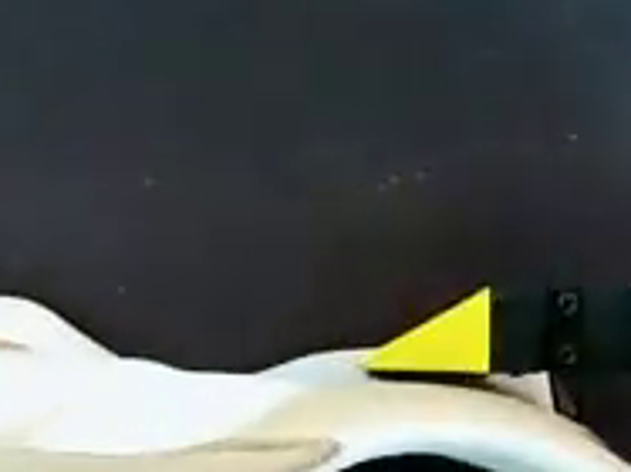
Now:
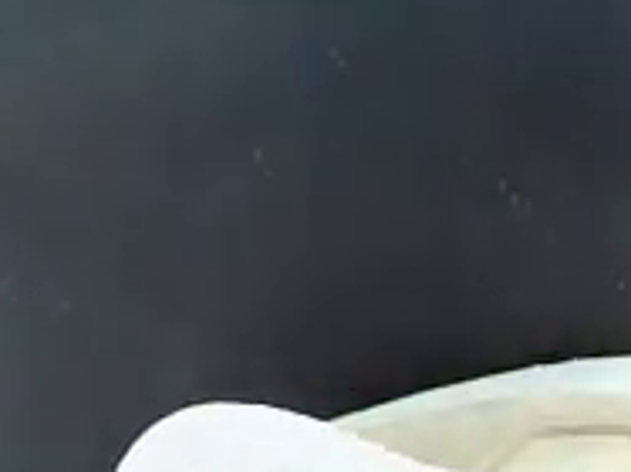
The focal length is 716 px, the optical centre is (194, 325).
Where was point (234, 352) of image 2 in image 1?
out of view
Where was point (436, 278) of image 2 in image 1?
out of view
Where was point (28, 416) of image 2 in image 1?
out of view
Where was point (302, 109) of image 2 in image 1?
out of view
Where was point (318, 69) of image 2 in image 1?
out of view
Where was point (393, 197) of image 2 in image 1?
out of view
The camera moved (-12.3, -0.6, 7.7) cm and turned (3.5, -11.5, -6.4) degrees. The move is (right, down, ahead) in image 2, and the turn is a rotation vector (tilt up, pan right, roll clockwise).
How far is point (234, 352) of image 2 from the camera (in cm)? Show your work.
In image 1: out of view, so can't triangulate
Depth ≈ 16.3 cm
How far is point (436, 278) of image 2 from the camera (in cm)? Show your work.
In image 1: out of view, so can't triangulate
Depth ≈ 15.2 cm
